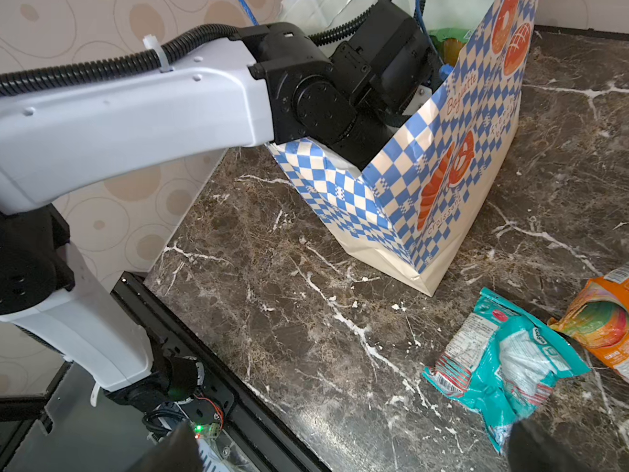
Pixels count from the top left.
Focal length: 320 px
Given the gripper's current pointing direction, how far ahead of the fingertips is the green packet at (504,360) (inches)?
about 8.5 inches
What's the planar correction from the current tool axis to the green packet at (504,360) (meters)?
0.168 meters to the right, then 0.171 meters down
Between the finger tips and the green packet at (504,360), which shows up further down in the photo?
the finger tips
